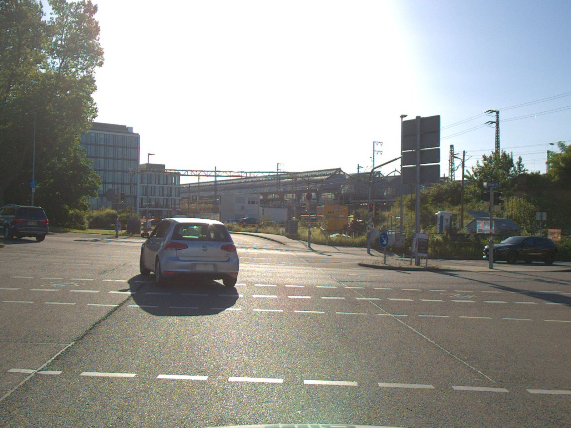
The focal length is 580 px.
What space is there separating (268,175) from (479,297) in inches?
1571

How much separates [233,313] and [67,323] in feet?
8.15

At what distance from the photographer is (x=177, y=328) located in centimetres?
774

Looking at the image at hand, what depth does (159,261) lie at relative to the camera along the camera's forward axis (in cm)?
1233

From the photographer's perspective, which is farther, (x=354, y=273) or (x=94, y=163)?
(x=94, y=163)

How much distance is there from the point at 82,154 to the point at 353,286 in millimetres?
44240

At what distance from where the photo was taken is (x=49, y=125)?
155 ft

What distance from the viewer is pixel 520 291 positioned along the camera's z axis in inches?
558

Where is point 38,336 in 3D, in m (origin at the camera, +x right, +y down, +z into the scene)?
(-3.03, 1.44, 7.05)

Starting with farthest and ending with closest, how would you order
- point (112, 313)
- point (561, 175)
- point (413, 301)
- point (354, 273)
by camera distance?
point (561, 175) → point (354, 273) → point (413, 301) → point (112, 313)

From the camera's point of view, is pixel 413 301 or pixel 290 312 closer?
pixel 290 312

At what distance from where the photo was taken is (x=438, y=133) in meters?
23.0

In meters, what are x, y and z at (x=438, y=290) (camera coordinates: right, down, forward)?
(3.61, 1.72, 13.69)

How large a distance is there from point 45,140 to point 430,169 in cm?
3973

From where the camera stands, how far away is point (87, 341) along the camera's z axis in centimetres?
686

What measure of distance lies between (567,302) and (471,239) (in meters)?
27.1

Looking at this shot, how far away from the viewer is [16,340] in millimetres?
6652

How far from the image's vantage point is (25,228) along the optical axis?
2945 cm

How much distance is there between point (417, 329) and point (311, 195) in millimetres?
33152

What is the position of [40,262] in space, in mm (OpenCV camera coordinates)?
(-7350, 1388, 17249)

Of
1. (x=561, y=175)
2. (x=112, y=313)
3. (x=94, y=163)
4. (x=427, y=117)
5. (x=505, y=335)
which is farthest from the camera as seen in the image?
(x=94, y=163)

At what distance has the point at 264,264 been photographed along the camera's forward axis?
19785mm

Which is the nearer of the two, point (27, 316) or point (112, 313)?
point (27, 316)
